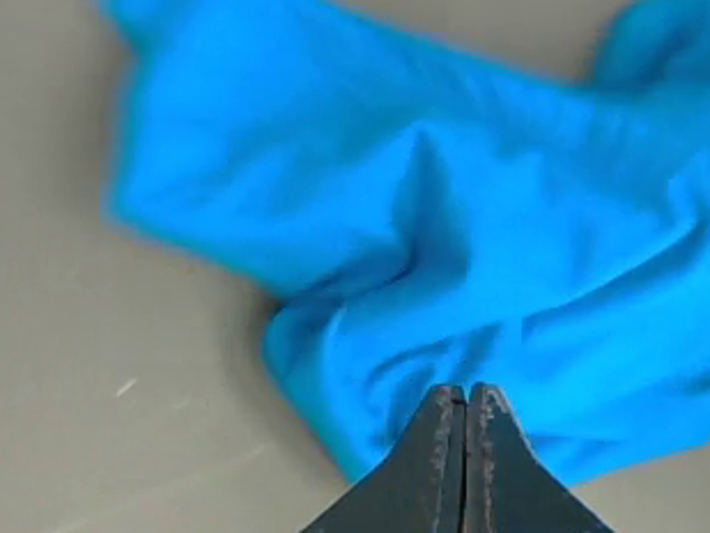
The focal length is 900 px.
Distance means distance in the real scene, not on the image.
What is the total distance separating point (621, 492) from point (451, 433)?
37.8 centimetres

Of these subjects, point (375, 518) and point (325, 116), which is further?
point (325, 116)

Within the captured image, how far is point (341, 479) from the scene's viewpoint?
39.0 cm

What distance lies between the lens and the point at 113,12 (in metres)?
0.351

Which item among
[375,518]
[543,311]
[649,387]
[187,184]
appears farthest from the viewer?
[649,387]

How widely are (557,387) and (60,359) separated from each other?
0.681 ft

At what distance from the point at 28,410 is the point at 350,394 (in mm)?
117

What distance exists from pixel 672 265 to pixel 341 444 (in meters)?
0.166

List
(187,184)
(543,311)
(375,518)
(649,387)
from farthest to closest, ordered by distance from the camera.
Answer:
(649,387) > (543,311) > (187,184) > (375,518)

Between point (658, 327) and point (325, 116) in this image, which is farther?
point (658, 327)

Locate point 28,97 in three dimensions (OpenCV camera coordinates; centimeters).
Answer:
(-11.7, -6.1, 34.0)

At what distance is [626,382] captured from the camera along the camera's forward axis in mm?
417

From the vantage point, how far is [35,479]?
0.338 m

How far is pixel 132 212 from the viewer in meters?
0.338

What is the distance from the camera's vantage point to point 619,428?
436 millimetres

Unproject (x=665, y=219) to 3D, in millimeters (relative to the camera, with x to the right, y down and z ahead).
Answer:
(133, -20, 374)

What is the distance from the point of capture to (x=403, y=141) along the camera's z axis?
13.85 inches

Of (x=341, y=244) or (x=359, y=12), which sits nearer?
(x=341, y=244)

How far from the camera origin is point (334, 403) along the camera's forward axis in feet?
1.145

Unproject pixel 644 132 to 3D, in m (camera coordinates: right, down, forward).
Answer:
(0.127, -0.059, 0.383)

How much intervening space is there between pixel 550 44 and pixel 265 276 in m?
0.194

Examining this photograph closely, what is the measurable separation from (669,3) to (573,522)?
432 millimetres

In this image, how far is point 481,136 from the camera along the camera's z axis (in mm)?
361
